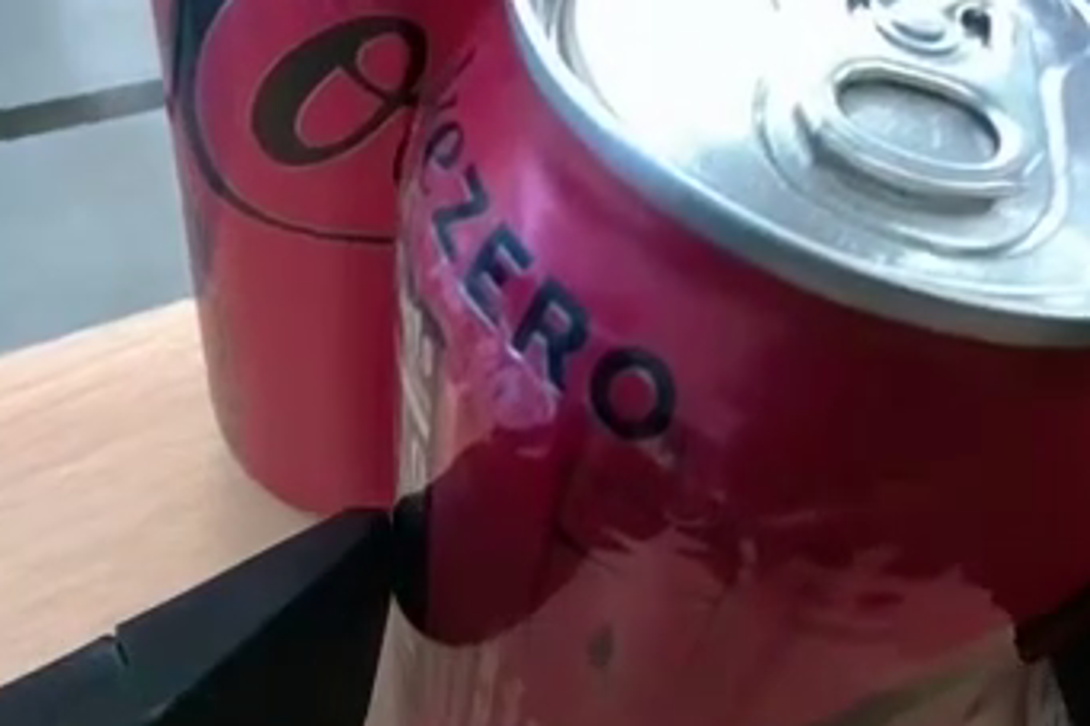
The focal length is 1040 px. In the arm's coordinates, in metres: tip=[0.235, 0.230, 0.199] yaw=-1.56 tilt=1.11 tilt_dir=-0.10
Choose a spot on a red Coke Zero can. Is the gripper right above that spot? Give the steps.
Red Coke Zero can: pixel (816, 465)
Spot straight below the gripper: (725, 561)
Error right in the image ≈ -0.007 m, after correcting for the viewing angle (in raw pixels, the point is right of the landing spot)
Error up in the image ≈ -0.021 m, after correcting for the viewing angle (in raw pixels, the point is above the landing spot)
Image right, in the arm's axes = (cos(yaw), sin(yaw)) = (cos(-1.56), sin(-1.56)) = (0.011, -1.000)
Image up, in the arm's axes = (-sin(yaw), cos(yaw)) = (1.000, 0.011)
Move = error right × image right + error up × image up = -0.007 × (0.011, -1.000) + (-0.021) × (1.000, 0.011) = (-0.021, 0.007) m
Goal = tip + move = (0.235, 0.230) + (-0.021, 0.007) = (0.214, 0.237) m
Length of the move = √((-0.021)² + 0.007²) = 0.022 m
Lined up (within 0.02 m)? 0.022 ≥ 0.02, so no
